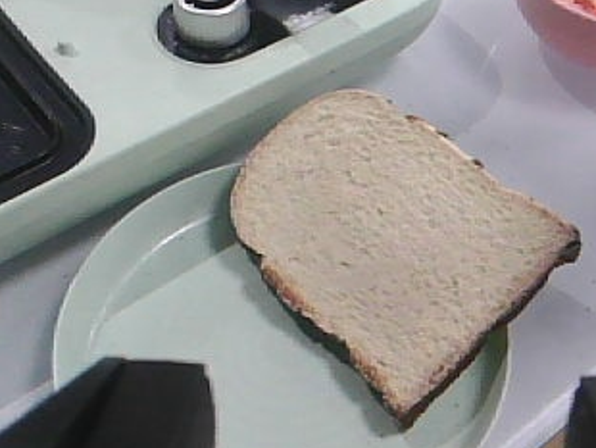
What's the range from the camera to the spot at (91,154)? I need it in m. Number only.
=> 0.401
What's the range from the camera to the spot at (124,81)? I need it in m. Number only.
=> 0.425
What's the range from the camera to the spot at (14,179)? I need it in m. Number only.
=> 0.395
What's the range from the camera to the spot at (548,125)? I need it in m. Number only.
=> 0.489
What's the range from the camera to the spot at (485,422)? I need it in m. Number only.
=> 0.376
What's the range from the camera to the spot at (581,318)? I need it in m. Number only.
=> 0.421
